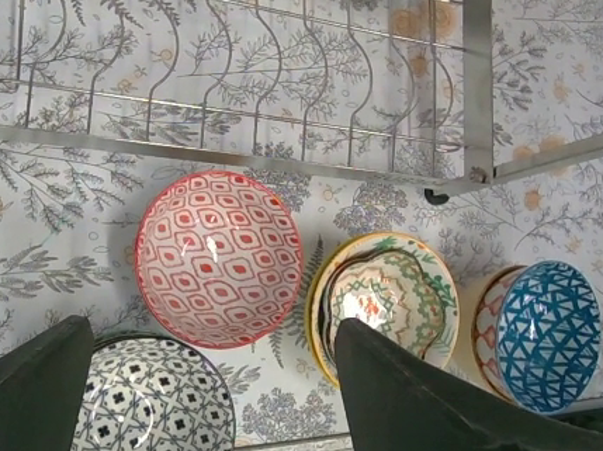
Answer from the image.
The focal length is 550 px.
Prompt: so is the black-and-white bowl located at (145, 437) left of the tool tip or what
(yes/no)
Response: yes

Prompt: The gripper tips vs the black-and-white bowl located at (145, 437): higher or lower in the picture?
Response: In the picture, the gripper tips appear higher than the black-and-white bowl located at (145, 437).

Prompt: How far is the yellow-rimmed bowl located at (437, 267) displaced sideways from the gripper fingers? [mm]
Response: For the yellow-rimmed bowl located at (437, 267): 162 millimeters right.

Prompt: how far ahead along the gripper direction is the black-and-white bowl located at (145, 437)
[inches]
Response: Close to 2.4 inches.

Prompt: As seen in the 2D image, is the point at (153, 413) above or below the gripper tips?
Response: The point at (153, 413) appears below the gripper tips in the 2D image.

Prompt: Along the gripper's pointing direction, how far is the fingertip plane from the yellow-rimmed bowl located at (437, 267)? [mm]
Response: 175 millimeters in the pointing direction.

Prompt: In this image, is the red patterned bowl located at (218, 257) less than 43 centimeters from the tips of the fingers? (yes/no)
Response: yes

